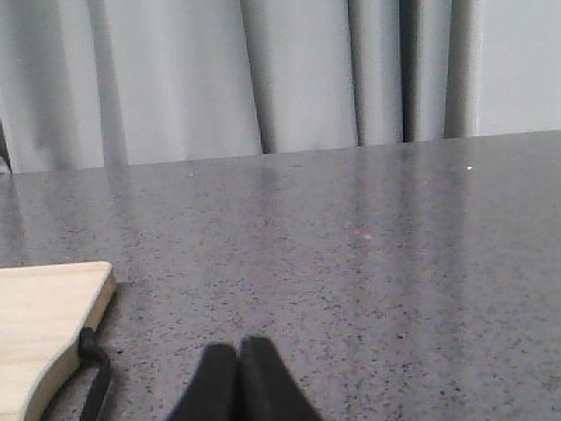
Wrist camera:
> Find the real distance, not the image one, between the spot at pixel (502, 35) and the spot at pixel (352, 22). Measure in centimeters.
~16.0 cm
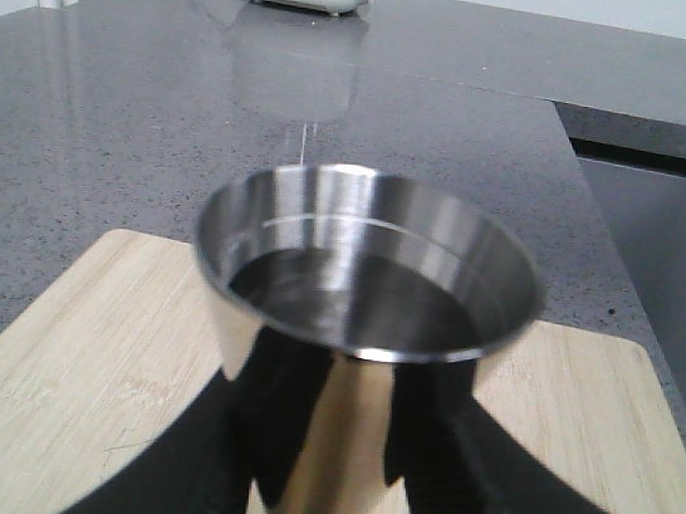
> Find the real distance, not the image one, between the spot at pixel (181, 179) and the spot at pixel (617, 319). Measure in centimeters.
~28.7 cm
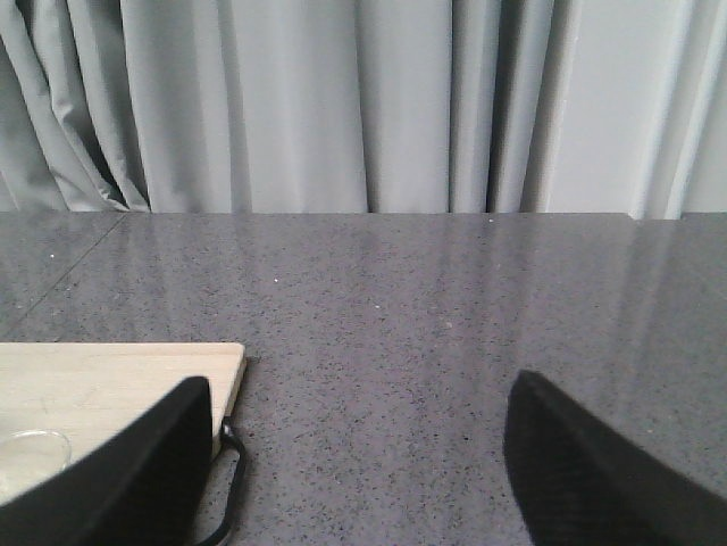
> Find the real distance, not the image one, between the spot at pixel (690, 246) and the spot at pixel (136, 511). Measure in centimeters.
~72.6 cm
